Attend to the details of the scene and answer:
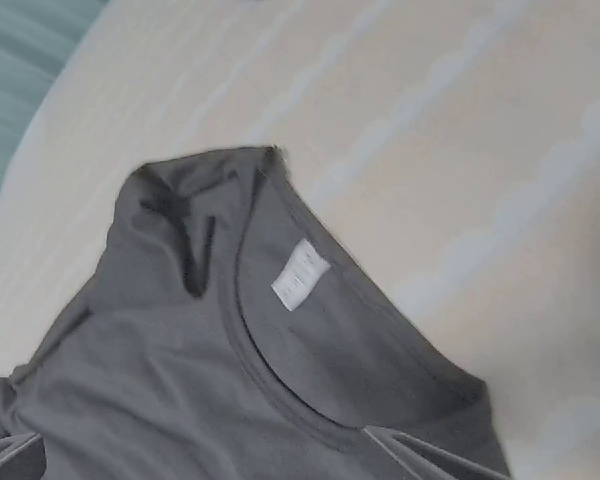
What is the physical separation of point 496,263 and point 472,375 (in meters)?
0.04

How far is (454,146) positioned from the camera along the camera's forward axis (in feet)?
0.53

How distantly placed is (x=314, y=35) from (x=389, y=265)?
0.18 meters

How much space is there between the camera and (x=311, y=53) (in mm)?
233

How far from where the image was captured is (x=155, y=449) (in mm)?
183

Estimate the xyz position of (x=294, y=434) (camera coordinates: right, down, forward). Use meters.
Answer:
(0.001, 0.090, 0.150)

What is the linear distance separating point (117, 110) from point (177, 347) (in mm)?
381

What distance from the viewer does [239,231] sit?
0.697ft

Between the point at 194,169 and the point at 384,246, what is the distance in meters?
0.14

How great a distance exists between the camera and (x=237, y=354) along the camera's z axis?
0.18 metres

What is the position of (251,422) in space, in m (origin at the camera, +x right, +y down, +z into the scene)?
(-0.021, 0.092, 0.160)

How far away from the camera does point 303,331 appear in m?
0.17

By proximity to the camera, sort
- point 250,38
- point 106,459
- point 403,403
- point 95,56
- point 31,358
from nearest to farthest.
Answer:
point 403,403 < point 106,459 < point 250,38 < point 31,358 < point 95,56

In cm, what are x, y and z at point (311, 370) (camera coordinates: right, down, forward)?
(0.7, 6.1, 16.1)

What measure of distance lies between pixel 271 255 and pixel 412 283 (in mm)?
78

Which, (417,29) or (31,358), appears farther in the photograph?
(31,358)

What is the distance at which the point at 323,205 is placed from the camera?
19.1 cm

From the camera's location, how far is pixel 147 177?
0.779 feet

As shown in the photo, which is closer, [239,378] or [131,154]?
[239,378]

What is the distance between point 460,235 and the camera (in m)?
0.15

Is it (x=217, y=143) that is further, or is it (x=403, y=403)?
(x=217, y=143)

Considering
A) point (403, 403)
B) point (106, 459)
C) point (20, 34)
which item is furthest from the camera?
point (20, 34)

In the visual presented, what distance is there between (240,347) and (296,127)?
0.456 ft
